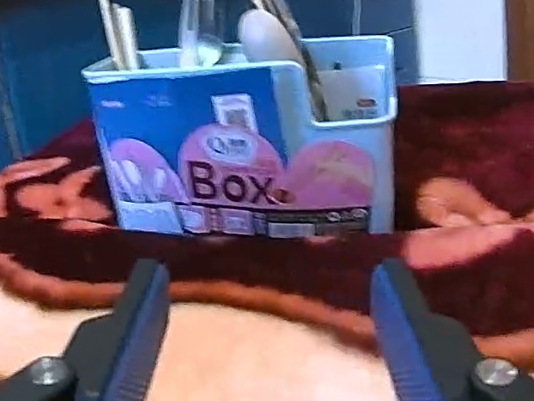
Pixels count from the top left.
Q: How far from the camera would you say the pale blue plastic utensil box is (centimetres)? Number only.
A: 30.1
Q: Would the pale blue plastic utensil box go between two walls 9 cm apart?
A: No
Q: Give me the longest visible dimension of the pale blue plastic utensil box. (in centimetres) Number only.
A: 18.4
